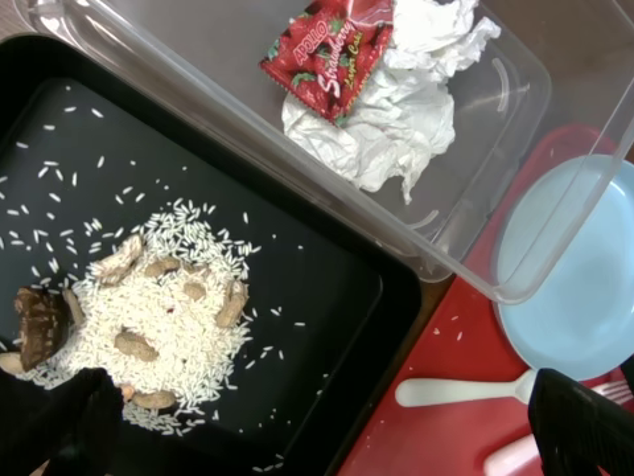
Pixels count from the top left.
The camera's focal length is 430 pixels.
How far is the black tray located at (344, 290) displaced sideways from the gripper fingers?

From here, 0.5 inches right.

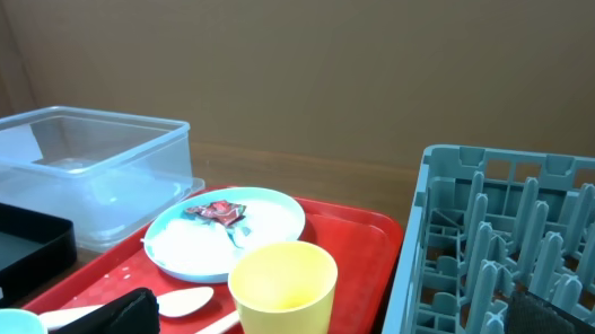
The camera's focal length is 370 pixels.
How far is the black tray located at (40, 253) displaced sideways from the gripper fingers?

From here, 11.6 inches left.

